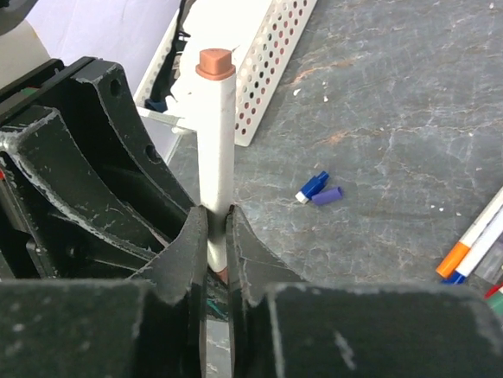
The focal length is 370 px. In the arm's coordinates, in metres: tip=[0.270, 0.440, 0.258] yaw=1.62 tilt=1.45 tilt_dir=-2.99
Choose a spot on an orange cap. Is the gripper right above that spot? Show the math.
Orange cap: at (460, 249)
Where the gripper would land: (406, 305)
Error right in the picture: about 0.053 m
Error up in the picture: about 0.034 m
Picture right, in the arm's axes = (cos(yaw), sin(yaw)) = (cos(1.62), sin(1.62)) = (-0.049, 0.999)
Picture up, in the arm's axes = (-sin(yaw), cos(yaw)) = (-0.999, -0.049)
Move = error right * picture right + error up * picture up = 0.053 * (-0.049, 0.999) + 0.034 * (-0.999, -0.049) = (-0.037, 0.051) m
Goal = tip + move = (0.270, 0.440) + (-0.037, 0.051) = (0.233, 0.491) m
Length of the move = sqrt((-0.037)^2 + 0.051^2) = 0.063 m
Lined up (within 0.02 m)? 0.063 >= 0.02, so no
